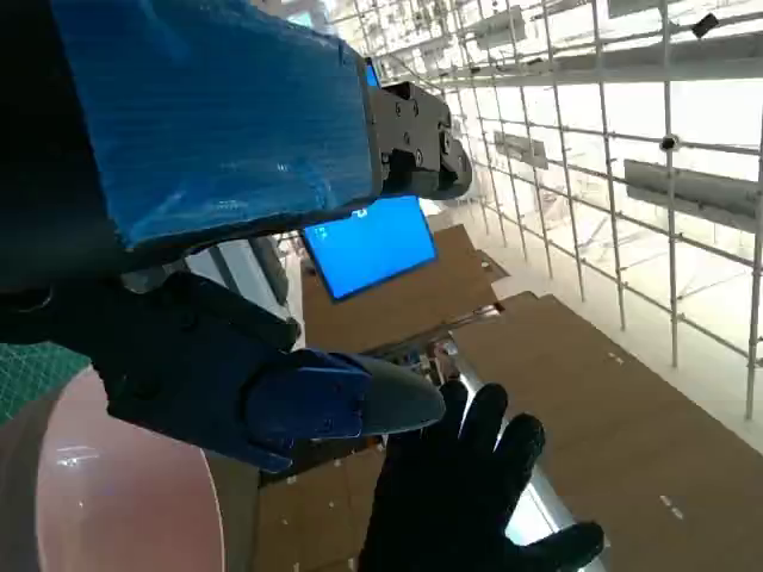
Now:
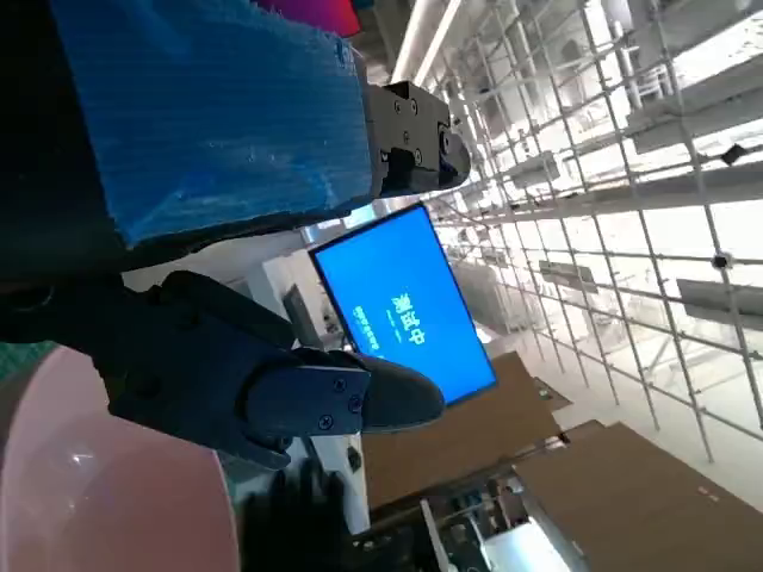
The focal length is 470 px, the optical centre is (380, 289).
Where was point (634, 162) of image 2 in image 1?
[605, 27]
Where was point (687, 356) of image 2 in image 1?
[620, 235]
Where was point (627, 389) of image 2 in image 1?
[562, 263]
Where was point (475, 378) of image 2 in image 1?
[415, 254]
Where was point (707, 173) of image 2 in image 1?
[675, 45]
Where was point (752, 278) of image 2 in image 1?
[694, 162]
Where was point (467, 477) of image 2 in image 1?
[407, 340]
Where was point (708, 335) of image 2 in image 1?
[643, 216]
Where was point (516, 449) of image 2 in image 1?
[454, 316]
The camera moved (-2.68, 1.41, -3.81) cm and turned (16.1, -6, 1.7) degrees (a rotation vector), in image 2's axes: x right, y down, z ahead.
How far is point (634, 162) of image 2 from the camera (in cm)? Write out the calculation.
In image 1: (605, 27)
Lens distortion: small
Without the rotation = (605, 27) rotated by (-16.1, 6, -1.7) degrees = (634, 165)
Parallax in y = 165 - 162 = 3 px, too small to triangulate
Depth by eye ≈ 322.0 cm
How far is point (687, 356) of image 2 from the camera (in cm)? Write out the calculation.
In image 1: (620, 235)
Lens distortion: small
Without the rotation = (620, 235) rotated by (-16.1, 6, -1.7) degrees = (688, 360)
Parallax in y = 360 - 356 = 4 px, too small to triangulate
Depth by eye ≈ 347.2 cm
